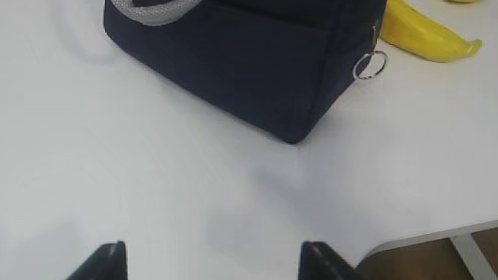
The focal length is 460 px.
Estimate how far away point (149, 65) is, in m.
0.397
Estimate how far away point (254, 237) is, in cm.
30.7
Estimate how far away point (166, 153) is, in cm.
34.7
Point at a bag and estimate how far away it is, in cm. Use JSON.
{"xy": [261, 46], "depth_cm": 30.4}
